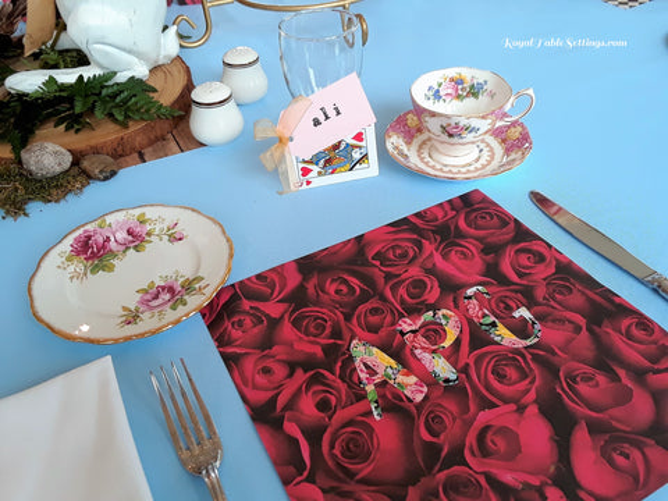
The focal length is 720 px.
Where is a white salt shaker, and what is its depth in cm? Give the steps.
Position in the image: (215, 114)
Edge pixels: (208, 82), (221, 144)
Span in the image = sqrt((221 - 208)^2 + (144 - 82)^2) = 63 px
Physical span ≈ 6.2 cm
Depth = focal length * physical span / span in the image = 720 * 6.2 / 63 = 70.9 cm
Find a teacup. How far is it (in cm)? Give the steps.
Position in the image: (462, 110)
Edge pixels: (422, 125), (532, 89)
Span in the image = sqrt((532 - 422)^2 + (125 - 89)^2) = 116 px
Physical span ≈ 11.0 cm
Depth = focal length * physical span / span in the image = 720 * 11.0 / 116 = 68.3 cm
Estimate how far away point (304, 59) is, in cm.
70.1
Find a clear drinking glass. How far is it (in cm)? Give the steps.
Position in the image: (319, 49)
Edge pixels: (285, 80), (356, 16)
Span in the image = sqrt((356 - 285)^2 + (80 - 16)^2) = 96 px
Physical span ≈ 9.4 cm
Depth = focal length * physical span / span in the image = 720 * 9.4 / 96 = 70.5 cm
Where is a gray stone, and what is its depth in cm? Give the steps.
Position in the image: (45, 160)
Edge pixels: (21, 160), (71, 159)
Span in the image = sqrt((71 - 21)^2 + (160 - 159)^2) = 50 px
Physical span ≈ 4.7 cm
Depth = focal length * physical span / span in the image = 720 * 4.7 / 50 = 67.7 cm
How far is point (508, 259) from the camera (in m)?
0.590
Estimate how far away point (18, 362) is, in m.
0.550
